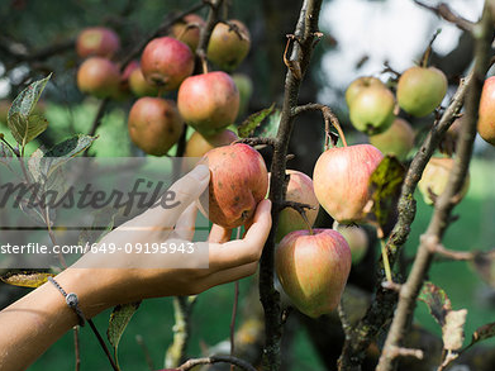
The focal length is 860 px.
Between the leaf at column 386, row 189 and the beaded bracelet, which is further from where the shot was taken? Answer in a sentence.
=> Of the two, the beaded bracelet and the leaf at column 386, row 189, the farther is the beaded bracelet.
Give me the depth of the apple at column 313, row 269. Answer in a sentence.
=> The picture puts the apple at column 313, row 269 at a depth of 29.8 inches.
The leaf at column 386, row 189 and the apple at column 313, row 269: distance? Answer in a sentence.
=> The Euclidean distance from the leaf at column 386, row 189 to the apple at column 313, row 269 measures 6.1 inches.
